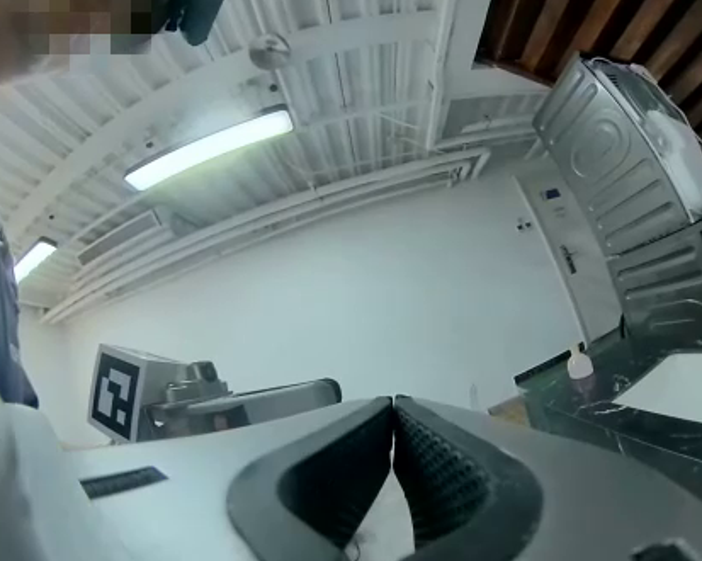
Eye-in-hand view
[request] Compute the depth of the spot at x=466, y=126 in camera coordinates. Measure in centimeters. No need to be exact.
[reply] 184cm
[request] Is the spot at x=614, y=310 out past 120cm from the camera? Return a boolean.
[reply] True
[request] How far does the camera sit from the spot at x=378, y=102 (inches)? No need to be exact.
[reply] 69in
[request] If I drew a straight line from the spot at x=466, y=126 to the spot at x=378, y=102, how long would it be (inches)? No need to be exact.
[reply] 31in
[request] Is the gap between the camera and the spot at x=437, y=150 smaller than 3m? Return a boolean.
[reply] True
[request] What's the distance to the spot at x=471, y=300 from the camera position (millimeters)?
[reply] 2331mm
